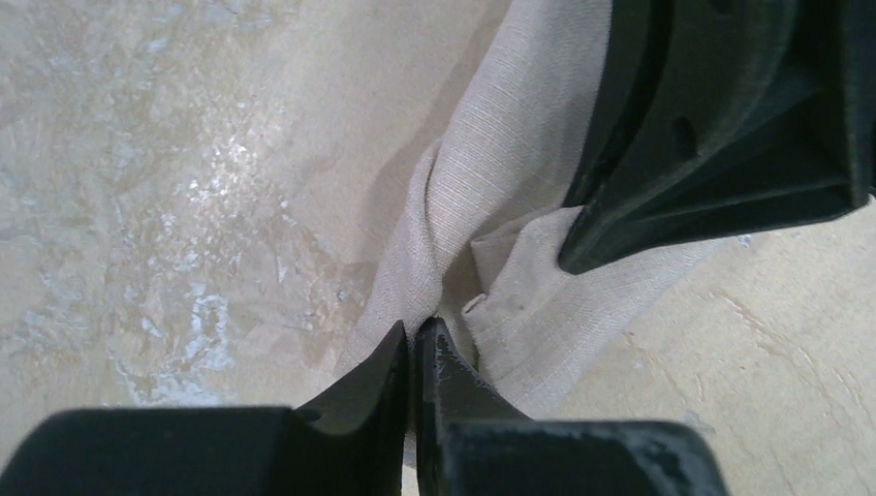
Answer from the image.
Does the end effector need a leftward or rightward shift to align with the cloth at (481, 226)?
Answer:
Right
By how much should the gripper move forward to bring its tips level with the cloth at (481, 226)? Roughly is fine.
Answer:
3 cm
